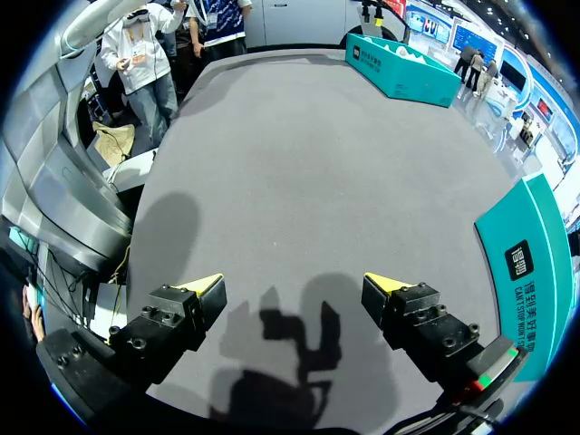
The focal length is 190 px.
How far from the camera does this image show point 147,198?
0.286 m

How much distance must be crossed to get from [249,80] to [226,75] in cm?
14.5

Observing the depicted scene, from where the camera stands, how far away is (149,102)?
0.839m

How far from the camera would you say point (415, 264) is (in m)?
0.217

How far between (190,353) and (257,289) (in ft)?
0.433

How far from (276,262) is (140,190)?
72.7 cm

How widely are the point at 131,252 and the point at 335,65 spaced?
32.97 inches

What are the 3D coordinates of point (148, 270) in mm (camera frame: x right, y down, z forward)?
(-222, 94, 219)

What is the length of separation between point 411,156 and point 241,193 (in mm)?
323

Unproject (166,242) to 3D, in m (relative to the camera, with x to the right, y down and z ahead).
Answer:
(-0.194, 0.051, 0.243)

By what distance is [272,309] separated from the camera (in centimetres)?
20.0

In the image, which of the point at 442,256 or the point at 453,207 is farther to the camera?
the point at 453,207

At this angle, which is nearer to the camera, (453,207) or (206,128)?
(453,207)

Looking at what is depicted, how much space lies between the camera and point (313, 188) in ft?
0.927

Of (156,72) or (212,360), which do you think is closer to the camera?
(212,360)

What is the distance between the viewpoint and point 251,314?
19.7cm

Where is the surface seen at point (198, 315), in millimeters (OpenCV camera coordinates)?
(-46, 52, 74)

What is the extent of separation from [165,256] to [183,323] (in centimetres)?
22.4

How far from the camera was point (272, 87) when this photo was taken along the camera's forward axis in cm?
46.7

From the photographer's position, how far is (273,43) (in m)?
1.199

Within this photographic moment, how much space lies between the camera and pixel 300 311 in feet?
0.650

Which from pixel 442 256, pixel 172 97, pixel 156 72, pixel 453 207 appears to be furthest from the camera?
pixel 172 97

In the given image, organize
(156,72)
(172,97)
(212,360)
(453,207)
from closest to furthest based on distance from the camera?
(212,360) → (453,207) → (156,72) → (172,97)
